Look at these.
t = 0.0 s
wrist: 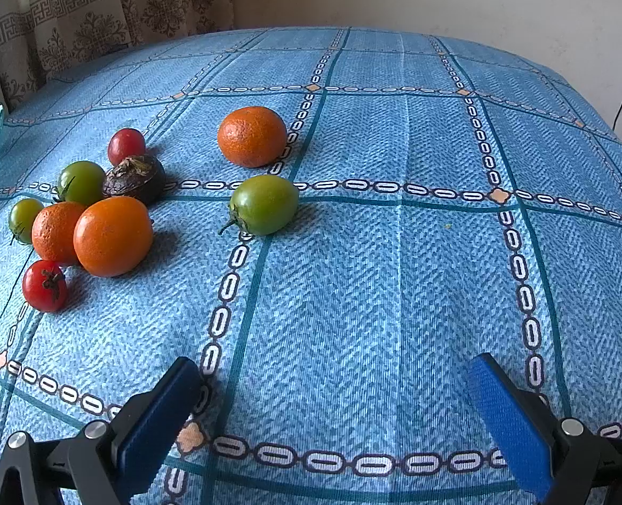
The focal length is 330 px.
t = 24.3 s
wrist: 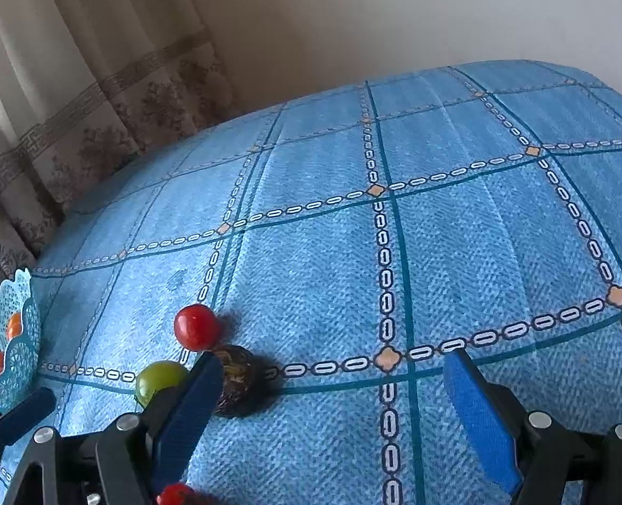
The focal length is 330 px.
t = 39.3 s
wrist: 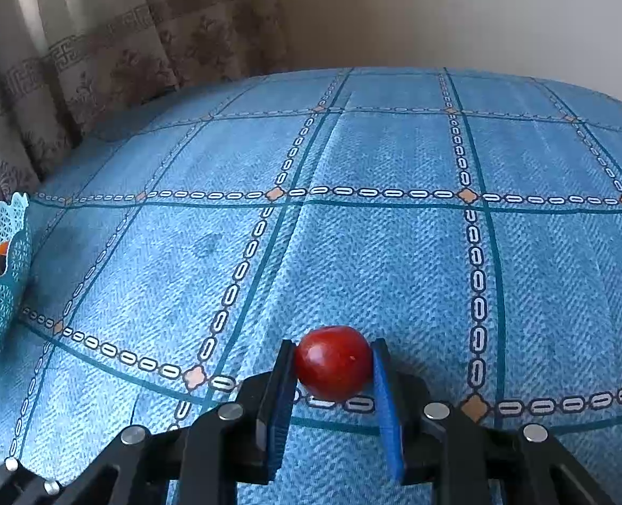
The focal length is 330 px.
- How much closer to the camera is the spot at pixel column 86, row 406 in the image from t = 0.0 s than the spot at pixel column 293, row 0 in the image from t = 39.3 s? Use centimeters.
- 71.0 cm
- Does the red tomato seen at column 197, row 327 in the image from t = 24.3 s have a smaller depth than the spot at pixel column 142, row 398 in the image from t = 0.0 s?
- no
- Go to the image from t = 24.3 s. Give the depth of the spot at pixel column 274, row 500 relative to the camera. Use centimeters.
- about 11.7 cm
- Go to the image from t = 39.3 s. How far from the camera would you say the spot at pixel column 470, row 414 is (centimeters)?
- about 10.9 cm
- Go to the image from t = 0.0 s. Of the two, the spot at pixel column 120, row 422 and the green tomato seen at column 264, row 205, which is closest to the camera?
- the spot at pixel column 120, row 422
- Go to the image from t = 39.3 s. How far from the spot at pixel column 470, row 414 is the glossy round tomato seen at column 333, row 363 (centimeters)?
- about 6.2 cm
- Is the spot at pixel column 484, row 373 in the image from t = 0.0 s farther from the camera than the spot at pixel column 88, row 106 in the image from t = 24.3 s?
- no
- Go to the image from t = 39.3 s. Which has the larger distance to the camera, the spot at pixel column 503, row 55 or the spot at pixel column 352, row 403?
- the spot at pixel column 503, row 55
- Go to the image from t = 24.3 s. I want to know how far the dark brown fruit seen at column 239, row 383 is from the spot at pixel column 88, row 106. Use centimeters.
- about 64.7 cm
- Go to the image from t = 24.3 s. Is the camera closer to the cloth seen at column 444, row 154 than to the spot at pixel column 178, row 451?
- no
